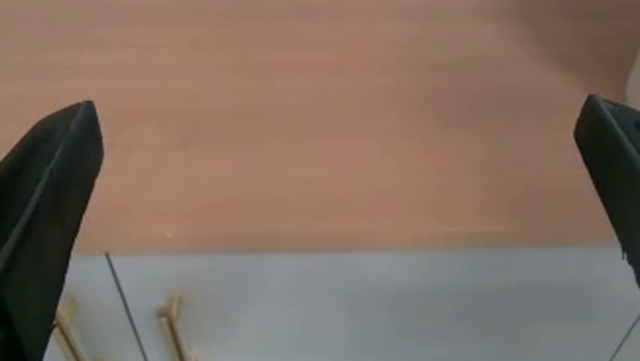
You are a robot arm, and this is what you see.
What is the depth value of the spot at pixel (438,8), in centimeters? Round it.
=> 59 centimeters
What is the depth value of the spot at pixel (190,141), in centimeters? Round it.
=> 46 centimeters
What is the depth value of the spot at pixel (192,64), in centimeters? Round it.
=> 53 centimeters
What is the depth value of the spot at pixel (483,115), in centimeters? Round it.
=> 49 centimeters
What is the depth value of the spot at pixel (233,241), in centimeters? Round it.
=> 40 centimeters
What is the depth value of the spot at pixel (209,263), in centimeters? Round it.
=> 41 centimeters
